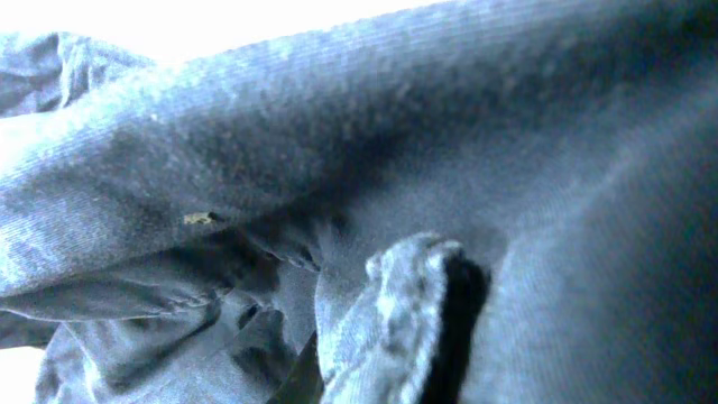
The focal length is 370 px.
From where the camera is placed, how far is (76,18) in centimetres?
26.6

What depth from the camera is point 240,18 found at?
0.706 ft

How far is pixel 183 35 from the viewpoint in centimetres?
22.7

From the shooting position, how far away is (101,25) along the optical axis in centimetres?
25.6

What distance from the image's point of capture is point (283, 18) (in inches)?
8.07
